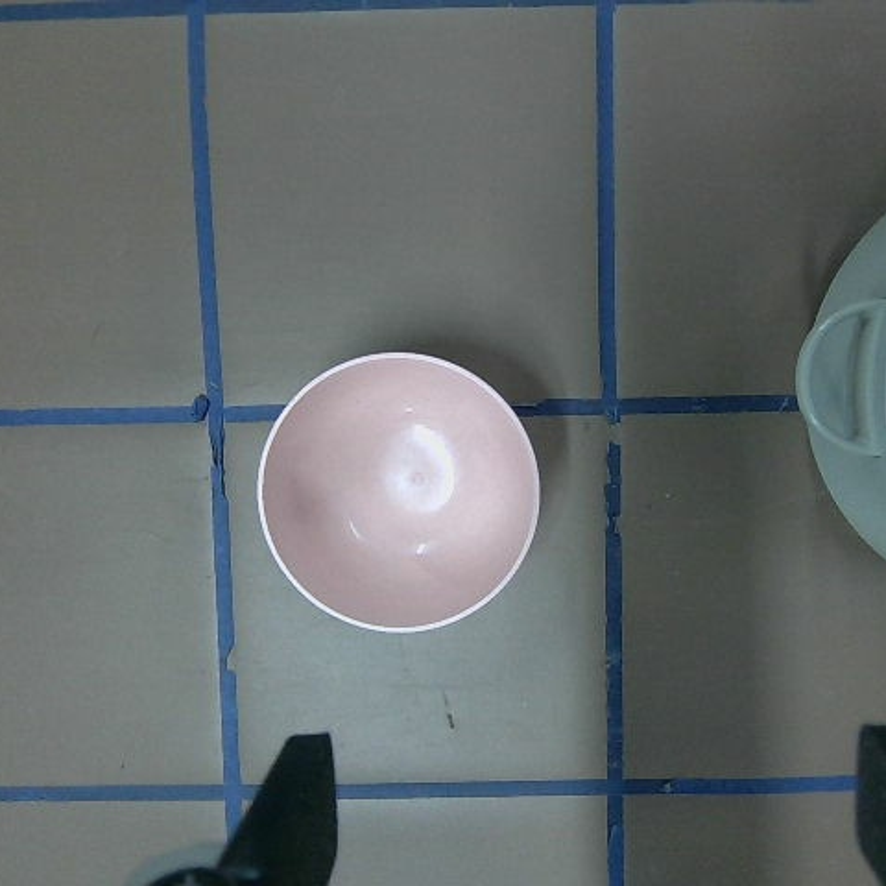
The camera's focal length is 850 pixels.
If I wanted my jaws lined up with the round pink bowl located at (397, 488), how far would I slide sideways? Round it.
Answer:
Left: 3 inches.
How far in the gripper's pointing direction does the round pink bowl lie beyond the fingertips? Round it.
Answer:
Around 14 inches.
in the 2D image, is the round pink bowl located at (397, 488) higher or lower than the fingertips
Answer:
Higher.
